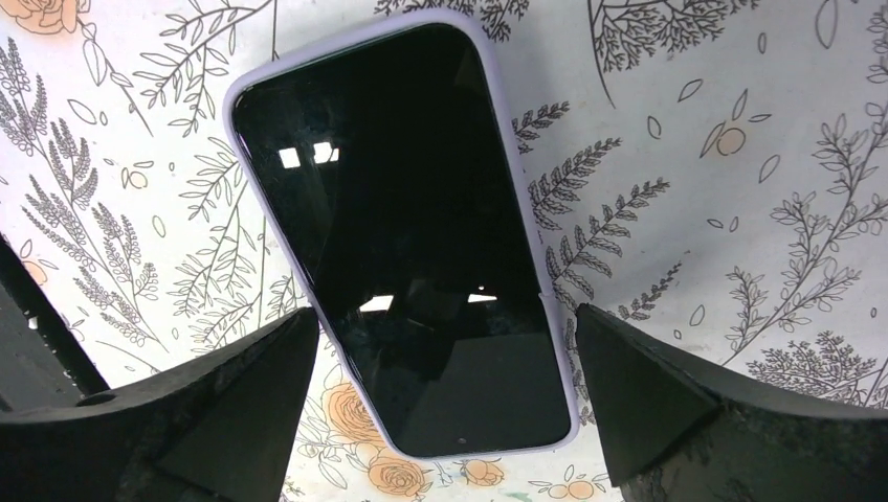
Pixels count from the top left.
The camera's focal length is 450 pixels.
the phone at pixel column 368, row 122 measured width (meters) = 0.074
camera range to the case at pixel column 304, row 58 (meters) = 0.112
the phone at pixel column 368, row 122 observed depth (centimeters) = 11.7
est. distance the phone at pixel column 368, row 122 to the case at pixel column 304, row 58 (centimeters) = 2.2
